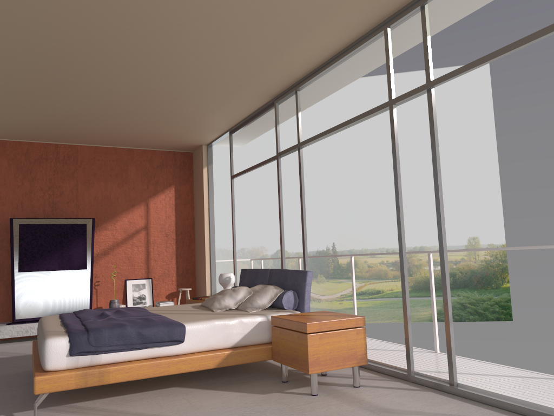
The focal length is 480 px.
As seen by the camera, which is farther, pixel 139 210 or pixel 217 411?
pixel 139 210

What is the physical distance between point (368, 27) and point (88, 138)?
17.3ft

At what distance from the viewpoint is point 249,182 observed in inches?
1028

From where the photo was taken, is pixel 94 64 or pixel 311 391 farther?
pixel 94 64

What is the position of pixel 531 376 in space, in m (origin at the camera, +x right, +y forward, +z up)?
(1.98, 3.73, -1.31)

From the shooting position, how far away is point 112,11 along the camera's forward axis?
397cm

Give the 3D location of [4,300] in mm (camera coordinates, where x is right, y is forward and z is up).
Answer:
(-4231, 7452, -1433)

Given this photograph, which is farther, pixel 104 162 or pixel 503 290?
pixel 503 290

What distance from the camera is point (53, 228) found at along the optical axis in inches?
296

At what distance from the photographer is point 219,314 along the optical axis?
4.54 meters

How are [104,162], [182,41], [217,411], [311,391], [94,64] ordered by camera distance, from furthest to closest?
[104,162], [94,64], [182,41], [311,391], [217,411]

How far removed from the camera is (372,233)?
80.1 feet

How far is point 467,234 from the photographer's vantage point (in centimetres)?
2344

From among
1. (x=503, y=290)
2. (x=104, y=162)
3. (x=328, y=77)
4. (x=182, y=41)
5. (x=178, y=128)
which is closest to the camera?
(x=182, y=41)

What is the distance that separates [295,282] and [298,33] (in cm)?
241

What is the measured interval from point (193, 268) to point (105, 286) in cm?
157

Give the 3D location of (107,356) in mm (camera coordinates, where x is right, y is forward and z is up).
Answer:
(-1310, 3705, -1147)

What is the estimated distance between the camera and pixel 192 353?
13.2 feet

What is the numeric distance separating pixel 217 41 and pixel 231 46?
0.17 metres

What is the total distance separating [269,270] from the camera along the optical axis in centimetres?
545

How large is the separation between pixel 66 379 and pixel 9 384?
57.2 inches

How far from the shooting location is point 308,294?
184 inches

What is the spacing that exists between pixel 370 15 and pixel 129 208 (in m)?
5.72
